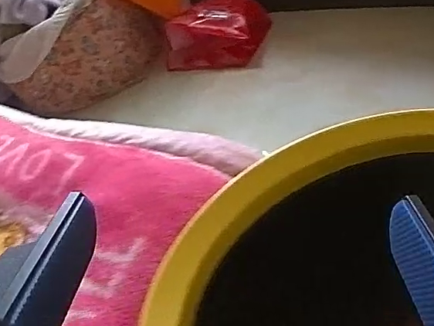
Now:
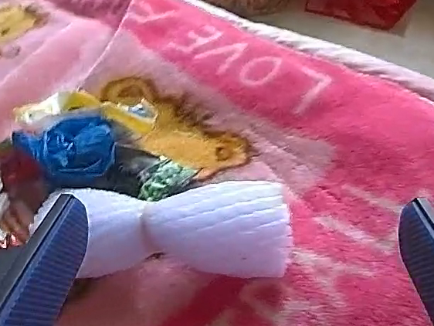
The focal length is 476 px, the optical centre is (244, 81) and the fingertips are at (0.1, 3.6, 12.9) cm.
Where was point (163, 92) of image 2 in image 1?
out of view
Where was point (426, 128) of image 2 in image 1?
[149, 182]
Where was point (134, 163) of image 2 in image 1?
out of view
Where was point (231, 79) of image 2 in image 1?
[14, 178]
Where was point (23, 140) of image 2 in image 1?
out of view
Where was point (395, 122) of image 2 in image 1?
[124, 183]
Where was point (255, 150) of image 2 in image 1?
[30, 232]
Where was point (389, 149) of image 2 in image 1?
[116, 209]
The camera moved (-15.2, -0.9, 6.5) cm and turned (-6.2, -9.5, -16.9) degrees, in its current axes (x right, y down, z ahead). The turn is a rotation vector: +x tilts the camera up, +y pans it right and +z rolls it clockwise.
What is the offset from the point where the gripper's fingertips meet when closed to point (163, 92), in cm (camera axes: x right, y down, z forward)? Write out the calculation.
In image 1: out of view, so can't triangulate
Depth ≈ 38.6 cm
Right of the camera = (x - centre x) · depth / focal length = (163 - 244) · 38.6 / 476 = -6.6 cm
Down from the camera = (y - centre y) · depth / focal length = (92 - 81) · 38.6 / 476 = 0.9 cm
From the fingertips = (right, down, depth) - fingertips = (-6.6, 0.9, 38.6) - (0.1, 3.6, 12.9) = (-6.7, -2.7, 25.7) cm
Between the fingers? no
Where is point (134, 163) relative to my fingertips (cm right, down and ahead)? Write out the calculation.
In image 1: out of view, so can't triangulate
Depth ≈ 29.8 cm
Right of the camera ≈ -7.1 cm
Down from the camera ≈ 5.3 cm
From the fingertips = (right, down, depth) - fingertips = (-7.1, 5.3, 29.8) - (0.1, 3.6, 12.9) = (-7.2, 1.7, 16.9) cm
Between the fingers? no
